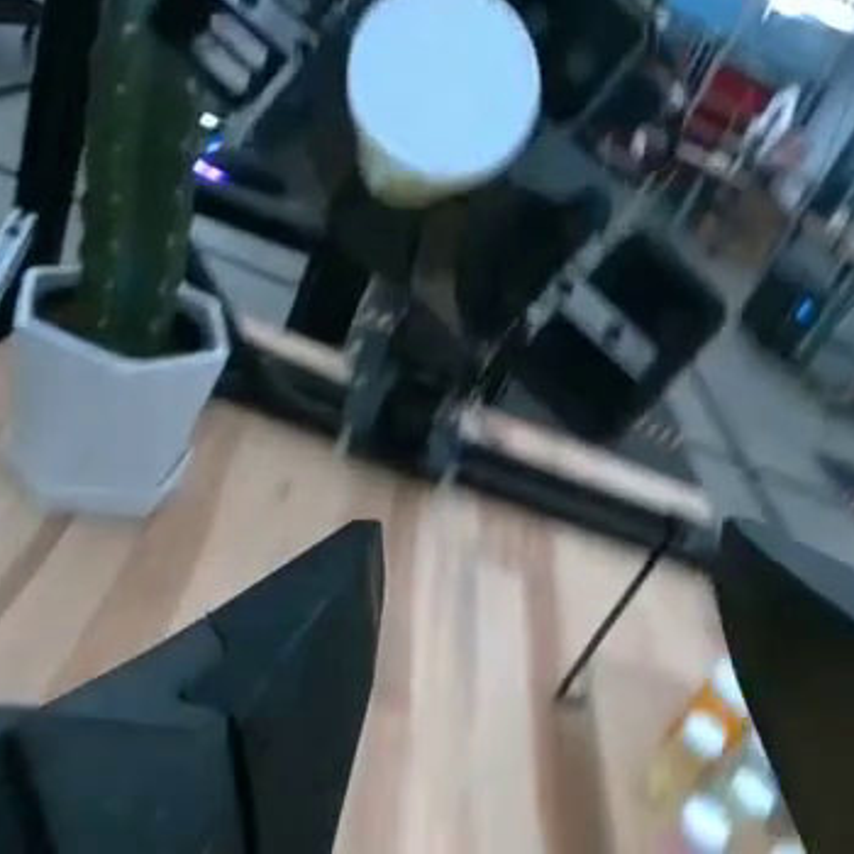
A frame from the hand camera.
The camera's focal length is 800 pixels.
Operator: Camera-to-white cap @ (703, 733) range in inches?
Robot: 19.1 inches
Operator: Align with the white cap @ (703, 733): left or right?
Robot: Right
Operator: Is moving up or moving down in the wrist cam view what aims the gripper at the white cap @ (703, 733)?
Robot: Down
